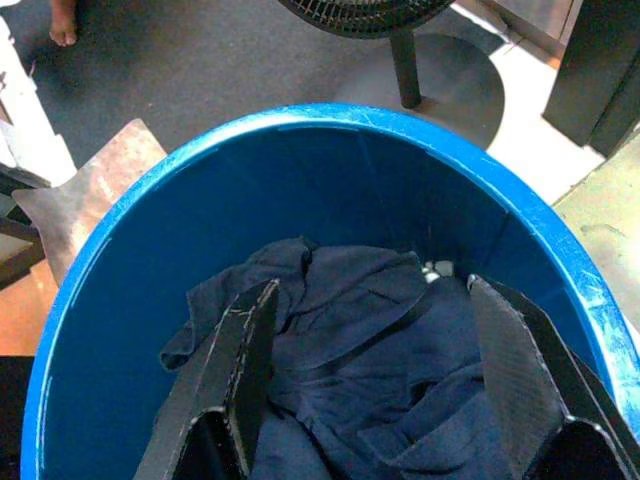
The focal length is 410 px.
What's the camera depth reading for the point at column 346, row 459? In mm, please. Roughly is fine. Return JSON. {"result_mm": 288}
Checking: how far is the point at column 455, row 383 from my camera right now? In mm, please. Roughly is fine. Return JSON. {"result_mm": 258}
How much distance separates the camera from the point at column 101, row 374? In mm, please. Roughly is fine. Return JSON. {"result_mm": 254}
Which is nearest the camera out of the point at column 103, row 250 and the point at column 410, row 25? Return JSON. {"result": "point at column 103, row 250"}
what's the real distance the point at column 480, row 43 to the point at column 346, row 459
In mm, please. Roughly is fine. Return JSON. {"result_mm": 837}
